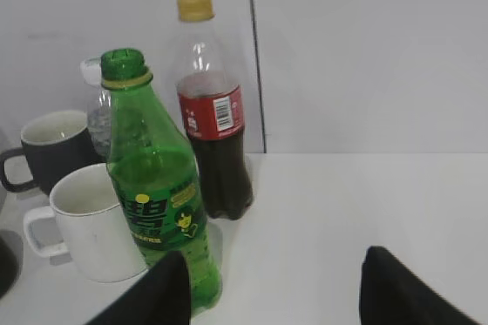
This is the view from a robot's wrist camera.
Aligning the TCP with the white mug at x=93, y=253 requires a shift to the left.
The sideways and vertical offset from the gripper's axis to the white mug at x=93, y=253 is 16.6 cm to the left and 14.3 cm down.
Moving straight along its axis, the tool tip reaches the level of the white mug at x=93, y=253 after 24.6 cm.
